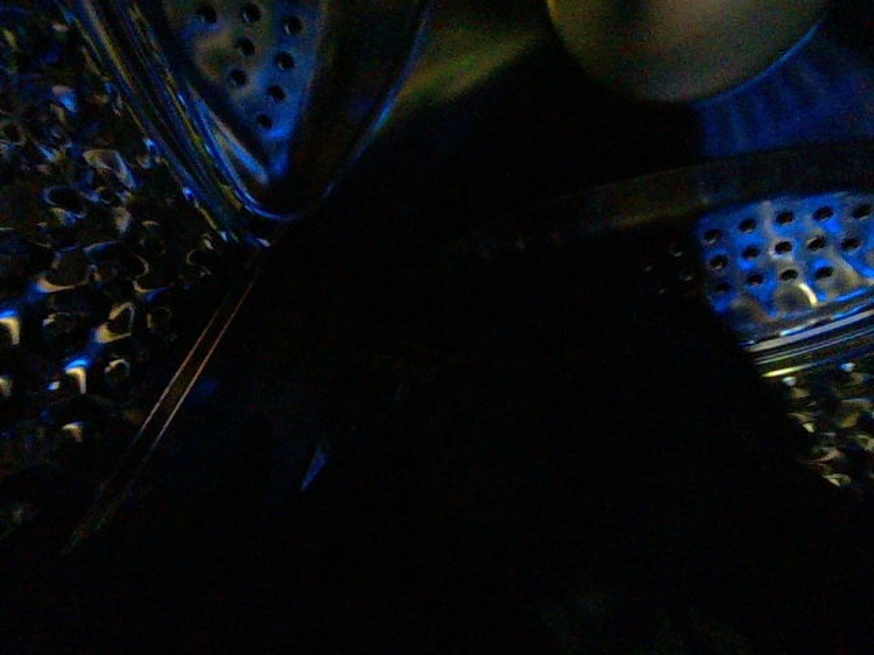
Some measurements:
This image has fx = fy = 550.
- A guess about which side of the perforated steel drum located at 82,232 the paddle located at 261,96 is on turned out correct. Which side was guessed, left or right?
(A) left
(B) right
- (B)
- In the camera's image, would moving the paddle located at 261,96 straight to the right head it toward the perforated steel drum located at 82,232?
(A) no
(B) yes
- (A)
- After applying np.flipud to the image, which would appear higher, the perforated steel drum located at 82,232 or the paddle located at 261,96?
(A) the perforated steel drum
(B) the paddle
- (A)
